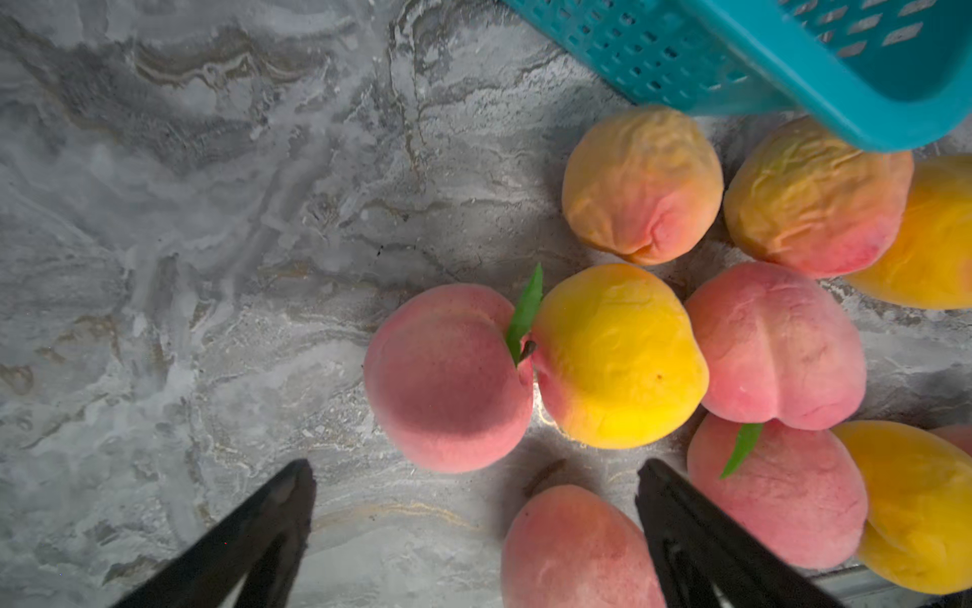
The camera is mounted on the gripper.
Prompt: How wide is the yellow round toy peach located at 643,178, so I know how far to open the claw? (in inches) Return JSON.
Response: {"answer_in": 2.6}

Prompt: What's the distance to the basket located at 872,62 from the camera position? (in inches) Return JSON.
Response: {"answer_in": 4.7}

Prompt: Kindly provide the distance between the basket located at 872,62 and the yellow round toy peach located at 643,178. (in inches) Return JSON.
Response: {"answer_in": 3.3}

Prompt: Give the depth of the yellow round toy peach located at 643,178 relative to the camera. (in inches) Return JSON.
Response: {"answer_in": 5.4}

